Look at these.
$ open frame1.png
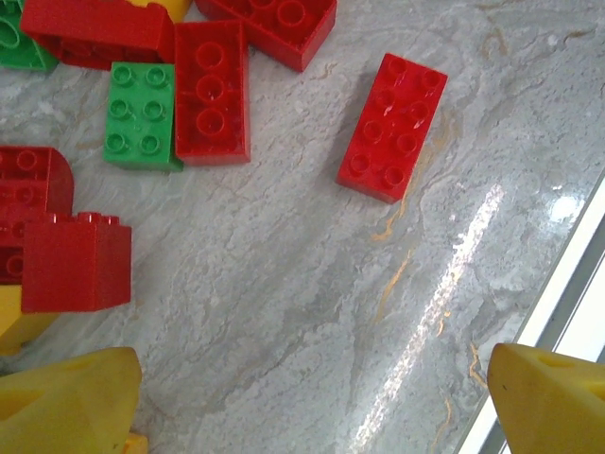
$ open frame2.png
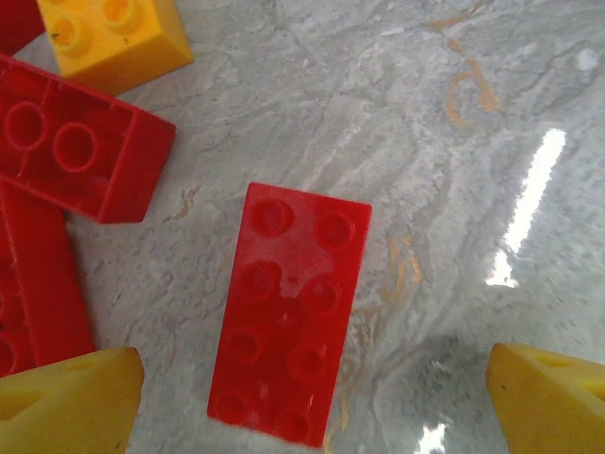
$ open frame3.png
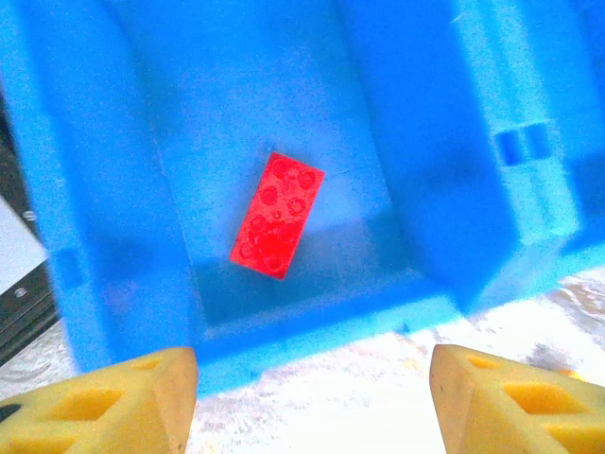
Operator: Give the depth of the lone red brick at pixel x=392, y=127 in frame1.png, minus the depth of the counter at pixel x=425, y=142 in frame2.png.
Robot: 6.8 centimeters
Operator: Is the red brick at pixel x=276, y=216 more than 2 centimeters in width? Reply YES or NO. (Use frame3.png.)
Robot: YES
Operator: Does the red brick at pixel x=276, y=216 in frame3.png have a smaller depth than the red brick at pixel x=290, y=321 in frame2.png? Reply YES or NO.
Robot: NO
